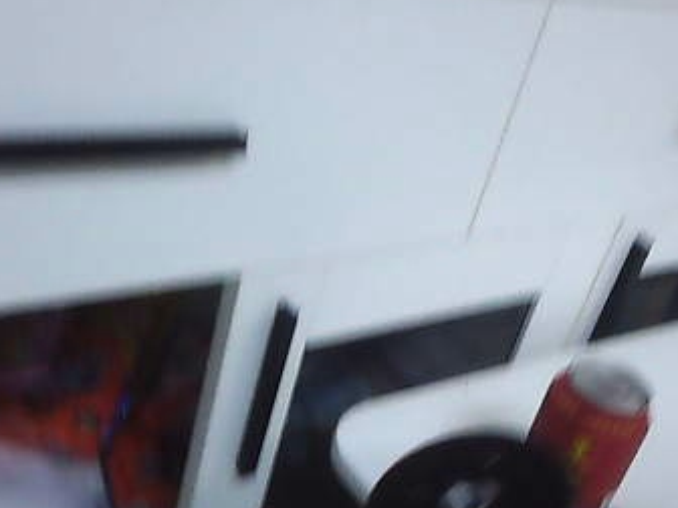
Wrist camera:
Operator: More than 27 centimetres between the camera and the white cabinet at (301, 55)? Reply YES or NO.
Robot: YES.
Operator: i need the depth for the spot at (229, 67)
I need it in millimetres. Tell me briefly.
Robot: The distance between the lens and the spot at (229, 67) is 491 millimetres.
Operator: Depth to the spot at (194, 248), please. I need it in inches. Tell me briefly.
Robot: The spot at (194, 248) appears at a camera distance of 21.5 inches.
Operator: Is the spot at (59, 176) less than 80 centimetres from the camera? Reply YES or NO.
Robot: YES.
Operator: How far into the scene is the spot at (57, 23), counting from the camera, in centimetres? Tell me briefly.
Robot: The camera is separated from the spot at (57, 23) by 42.5 centimetres.
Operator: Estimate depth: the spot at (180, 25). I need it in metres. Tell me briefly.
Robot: The range from the camera to the spot at (180, 25) is 0.461 metres.
